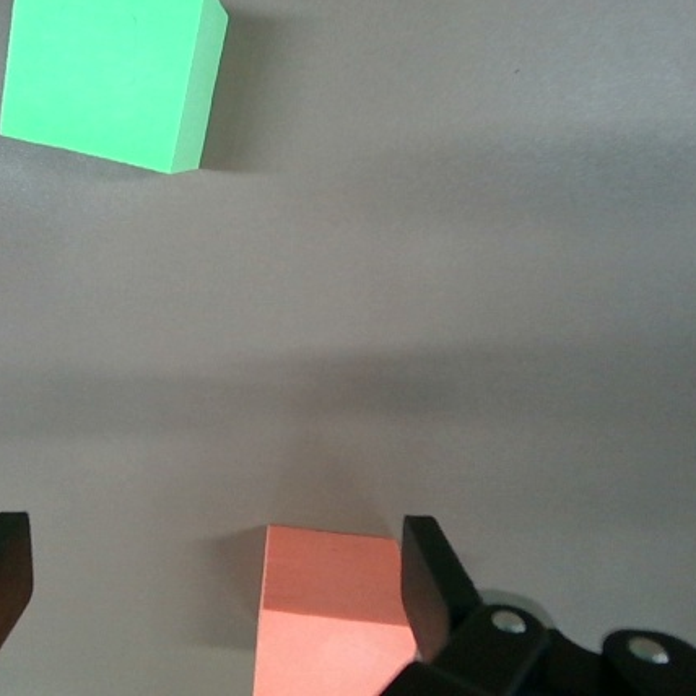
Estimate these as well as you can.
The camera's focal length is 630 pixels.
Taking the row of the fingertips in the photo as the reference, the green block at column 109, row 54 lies above it.
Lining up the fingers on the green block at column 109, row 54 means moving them 1.4in to the left and 5.6in up.
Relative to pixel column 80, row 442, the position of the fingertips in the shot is lower.
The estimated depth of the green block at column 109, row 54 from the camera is 8.0in.
